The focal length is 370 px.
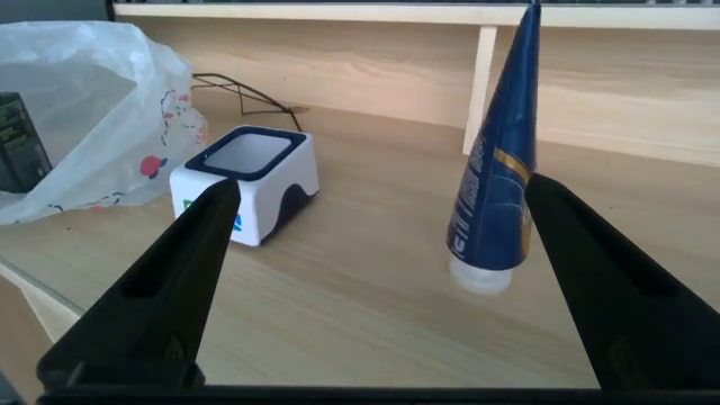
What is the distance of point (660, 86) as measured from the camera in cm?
41.8

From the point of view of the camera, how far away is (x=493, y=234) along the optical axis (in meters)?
0.234

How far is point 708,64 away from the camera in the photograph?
39.0cm

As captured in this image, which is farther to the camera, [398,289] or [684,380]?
[398,289]

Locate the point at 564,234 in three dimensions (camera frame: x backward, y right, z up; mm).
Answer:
(-98, 55, -8)

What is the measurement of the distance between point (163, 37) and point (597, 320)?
0.966 m

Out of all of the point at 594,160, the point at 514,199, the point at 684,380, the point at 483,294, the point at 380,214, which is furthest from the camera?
the point at 594,160

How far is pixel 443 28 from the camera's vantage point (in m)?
0.519

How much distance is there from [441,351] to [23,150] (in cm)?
49.4

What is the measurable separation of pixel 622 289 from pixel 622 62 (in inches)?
18.39

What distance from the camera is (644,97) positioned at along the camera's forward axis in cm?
43.0

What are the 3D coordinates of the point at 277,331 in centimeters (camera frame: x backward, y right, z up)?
(-24.8, -5.4, -8.6)

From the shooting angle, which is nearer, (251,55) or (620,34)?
(620,34)

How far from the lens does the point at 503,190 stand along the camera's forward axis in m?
0.215

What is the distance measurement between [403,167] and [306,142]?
0.484 feet

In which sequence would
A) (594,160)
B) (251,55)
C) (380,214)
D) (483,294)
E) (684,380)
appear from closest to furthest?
(684,380)
(483,294)
(380,214)
(594,160)
(251,55)

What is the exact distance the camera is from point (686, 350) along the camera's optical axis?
0.211 ft

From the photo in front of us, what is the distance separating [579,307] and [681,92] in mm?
473

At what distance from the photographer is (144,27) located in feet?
2.707

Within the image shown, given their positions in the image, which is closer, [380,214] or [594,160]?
[380,214]

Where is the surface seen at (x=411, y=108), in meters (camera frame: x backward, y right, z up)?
(-0.606, 0.088, 0.159)

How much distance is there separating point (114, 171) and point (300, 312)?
0.246 m

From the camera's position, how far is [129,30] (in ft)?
1.555
